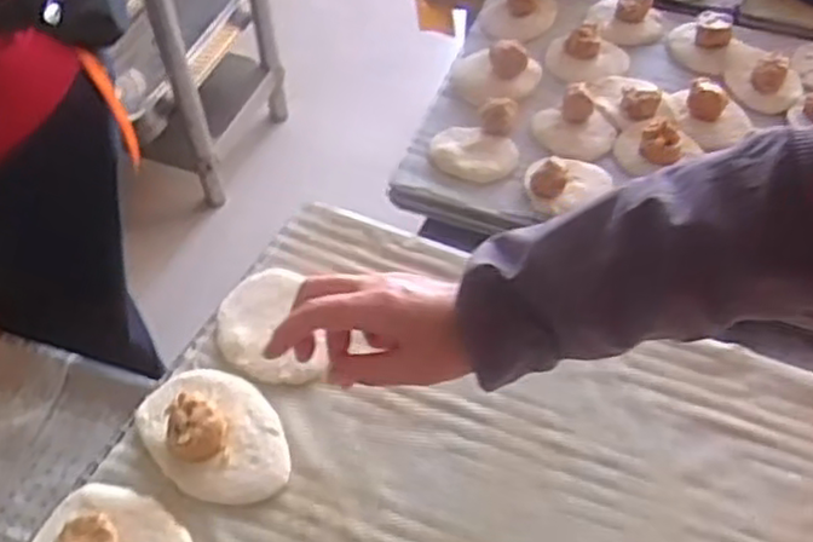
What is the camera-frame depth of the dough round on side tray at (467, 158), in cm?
85.3
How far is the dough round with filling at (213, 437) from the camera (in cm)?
56.2
